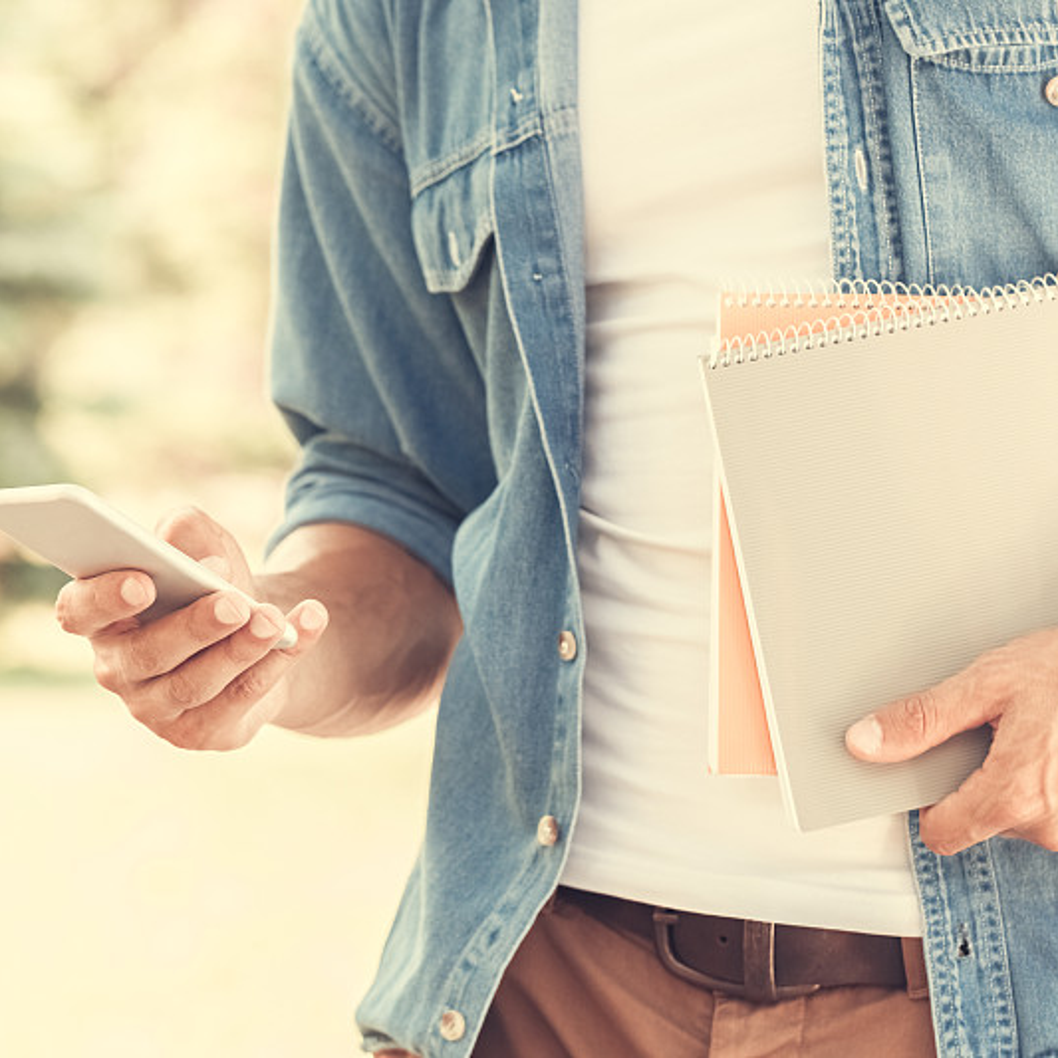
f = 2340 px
What is the true length of the belt buckle, not its size in pixels?
Answer: 8.2 centimeters
what is distance of the orange notebook cover at <737, 644> to the camera
Answer: 102.6 centimeters
How far into the scene is the white smartphone at <100, 544>, counting from the camera?
Answer: 98.7 centimeters
